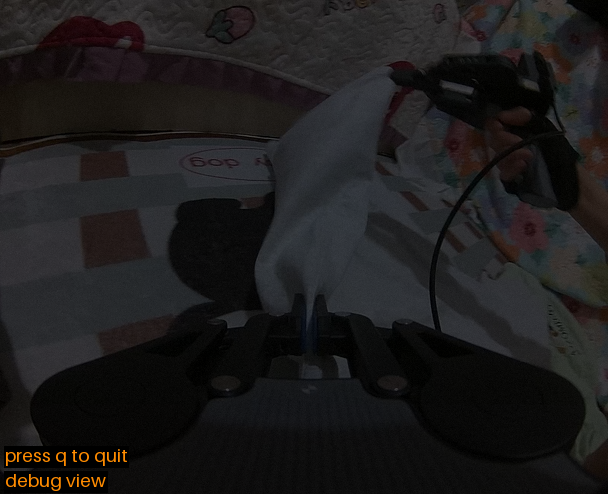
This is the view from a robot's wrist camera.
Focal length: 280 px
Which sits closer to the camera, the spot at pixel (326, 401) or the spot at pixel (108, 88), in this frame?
the spot at pixel (326, 401)
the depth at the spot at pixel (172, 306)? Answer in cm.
around 21.6 centimetres
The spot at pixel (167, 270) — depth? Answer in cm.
around 23.9 centimetres
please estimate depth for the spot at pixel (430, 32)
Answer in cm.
around 52.8 centimetres
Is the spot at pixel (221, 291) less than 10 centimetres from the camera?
no
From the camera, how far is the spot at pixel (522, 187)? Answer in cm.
around 22.7 centimetres
